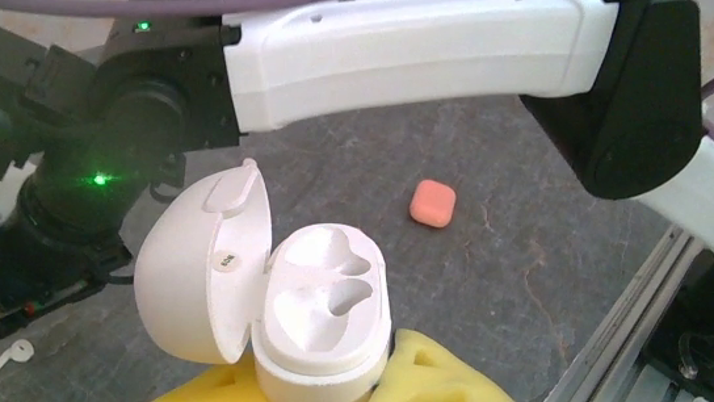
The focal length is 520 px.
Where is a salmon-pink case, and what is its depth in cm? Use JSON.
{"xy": [429, 201], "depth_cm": 55.3}
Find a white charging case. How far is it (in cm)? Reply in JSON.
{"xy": [318, 325], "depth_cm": 7.9}
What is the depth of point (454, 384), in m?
0.071
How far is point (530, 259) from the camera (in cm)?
53.4
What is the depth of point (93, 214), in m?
0.278
